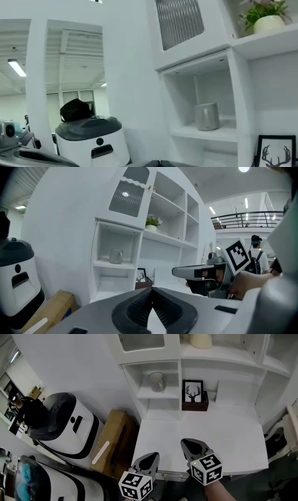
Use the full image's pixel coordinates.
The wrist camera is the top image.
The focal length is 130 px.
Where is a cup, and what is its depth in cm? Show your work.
Pixel: (207, 116)
Endpoints: (195, 118), (219, 115)
Size in the image = √((219 − 195)² + (118 − 115)²) = 24 px
True size ≈ 8.1 cm
Distance = focal length × true size ÷ size in the image = 130 × 8.1 ÷ 24 = 43.9 cm
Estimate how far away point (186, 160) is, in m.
0.555
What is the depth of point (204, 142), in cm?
65.5
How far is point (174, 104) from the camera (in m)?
0.534
